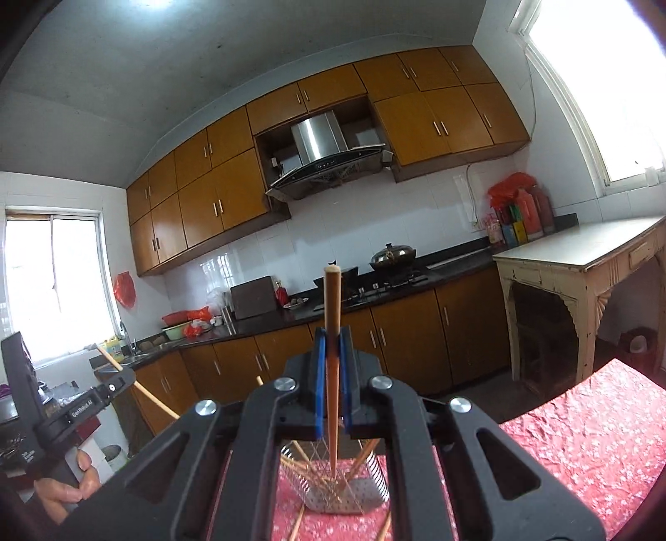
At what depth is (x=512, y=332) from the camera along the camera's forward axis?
46.26 inches

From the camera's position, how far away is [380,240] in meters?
1.931

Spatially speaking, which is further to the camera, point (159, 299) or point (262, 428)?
point (159, 299)

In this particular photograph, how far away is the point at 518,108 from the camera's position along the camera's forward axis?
1.250m

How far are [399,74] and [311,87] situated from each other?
673 millimetres

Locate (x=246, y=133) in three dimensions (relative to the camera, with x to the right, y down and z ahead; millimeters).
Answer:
(-656, -1054, 1679)

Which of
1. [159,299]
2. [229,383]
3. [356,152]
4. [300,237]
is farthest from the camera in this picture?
[159,299]

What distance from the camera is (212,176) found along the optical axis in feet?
5.771

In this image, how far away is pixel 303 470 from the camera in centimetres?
31.6

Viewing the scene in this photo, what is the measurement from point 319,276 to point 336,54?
6.189ft

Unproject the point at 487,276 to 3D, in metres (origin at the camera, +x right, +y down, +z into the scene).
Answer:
(0.885, 0.031, 1.263)

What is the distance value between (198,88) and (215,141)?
21.78 inches

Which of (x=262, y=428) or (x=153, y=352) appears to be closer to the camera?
(x=262, y=428)

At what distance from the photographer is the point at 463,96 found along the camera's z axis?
136.1 centimetres

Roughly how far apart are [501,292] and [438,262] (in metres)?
0.633

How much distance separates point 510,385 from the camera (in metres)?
1.148

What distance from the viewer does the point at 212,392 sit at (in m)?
1.690
